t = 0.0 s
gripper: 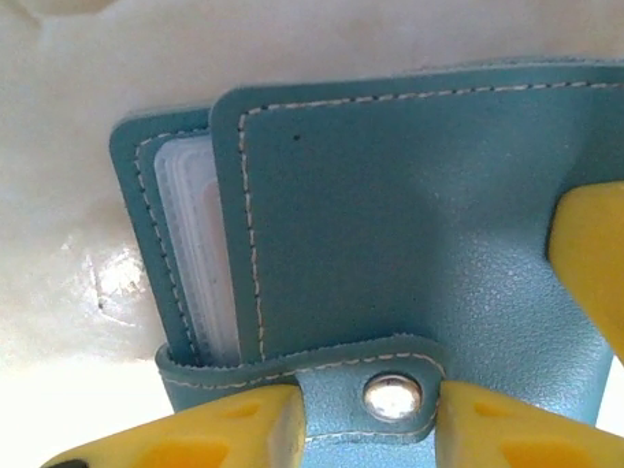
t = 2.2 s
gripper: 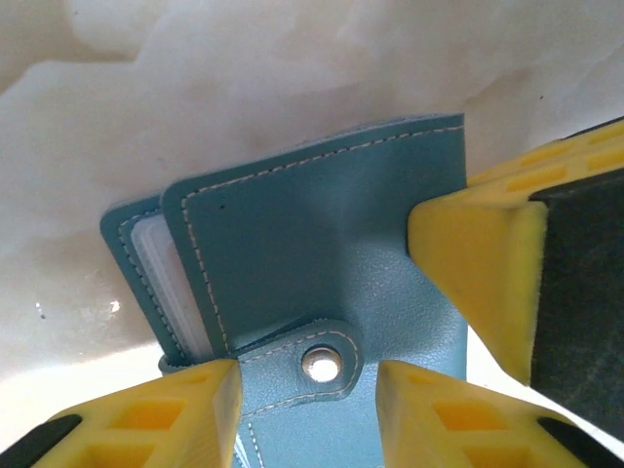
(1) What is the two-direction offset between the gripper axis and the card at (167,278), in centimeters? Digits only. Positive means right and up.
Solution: [-3, 3]
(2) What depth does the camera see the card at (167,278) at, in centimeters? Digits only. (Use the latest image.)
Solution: 8
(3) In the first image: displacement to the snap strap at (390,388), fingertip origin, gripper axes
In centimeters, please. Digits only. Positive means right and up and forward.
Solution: [0, 1, -1]
